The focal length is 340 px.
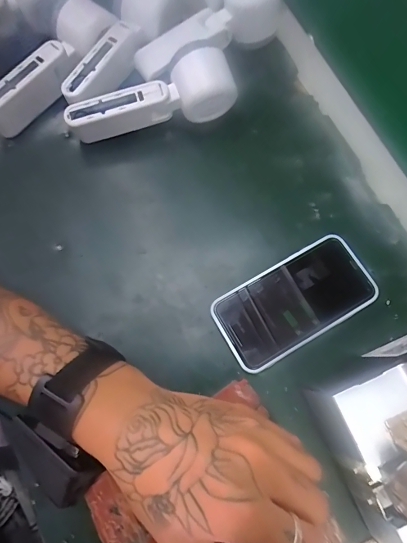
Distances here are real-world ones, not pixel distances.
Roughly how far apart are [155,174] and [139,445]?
0.833ft

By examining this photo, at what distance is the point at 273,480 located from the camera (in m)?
0.191

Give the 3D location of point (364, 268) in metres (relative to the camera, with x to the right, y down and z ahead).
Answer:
(0.152, -0.003, 0.322)

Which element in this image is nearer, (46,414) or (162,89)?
(46,414)

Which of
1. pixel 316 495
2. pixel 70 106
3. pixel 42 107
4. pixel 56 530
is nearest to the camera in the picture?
pixel 316 495

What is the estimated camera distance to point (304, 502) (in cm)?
19.5

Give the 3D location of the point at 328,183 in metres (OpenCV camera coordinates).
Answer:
(0.129, -0.091, 0.354)

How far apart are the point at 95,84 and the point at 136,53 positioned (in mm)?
64

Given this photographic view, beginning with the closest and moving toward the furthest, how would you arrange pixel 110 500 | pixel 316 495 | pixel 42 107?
pixel 316 495 < pixel 110 500 < pixel 42 107

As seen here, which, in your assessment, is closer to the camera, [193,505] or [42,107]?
[193,505]

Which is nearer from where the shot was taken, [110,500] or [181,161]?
[110,500]

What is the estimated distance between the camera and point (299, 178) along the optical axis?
1.176ft

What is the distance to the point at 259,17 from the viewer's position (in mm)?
365

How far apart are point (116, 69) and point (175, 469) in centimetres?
35.1

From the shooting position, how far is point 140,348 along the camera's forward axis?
0.313 metres

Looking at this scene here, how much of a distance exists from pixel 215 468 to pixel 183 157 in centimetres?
28.2

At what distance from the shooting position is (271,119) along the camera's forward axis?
1.216 feet

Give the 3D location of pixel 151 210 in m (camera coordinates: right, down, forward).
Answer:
(-0.052, -0.061, 0.344)

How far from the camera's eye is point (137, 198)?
0.346 m

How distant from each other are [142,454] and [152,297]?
149 millimetres

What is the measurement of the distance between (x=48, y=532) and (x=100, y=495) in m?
0.072

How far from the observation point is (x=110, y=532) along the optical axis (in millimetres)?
238

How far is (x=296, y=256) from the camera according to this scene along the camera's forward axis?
1.066 ft
